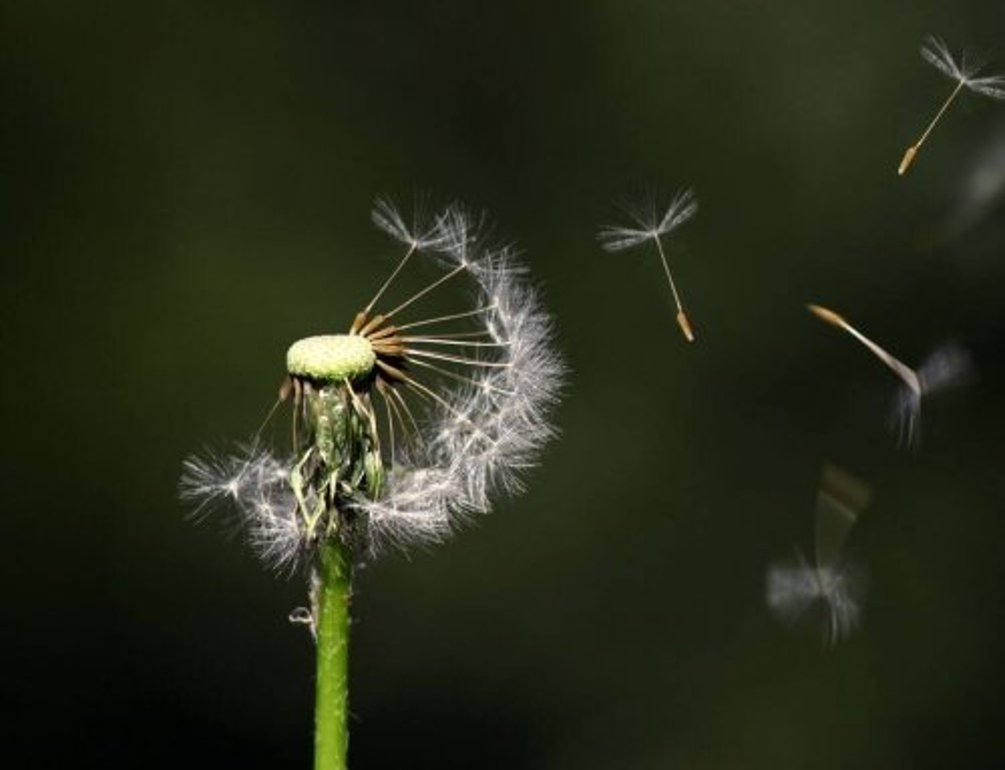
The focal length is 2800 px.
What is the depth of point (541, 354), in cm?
24.7
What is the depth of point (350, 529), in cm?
21.4
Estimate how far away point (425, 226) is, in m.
0.283
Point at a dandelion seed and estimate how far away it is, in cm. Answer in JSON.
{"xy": [827, 561], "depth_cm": 27.5}
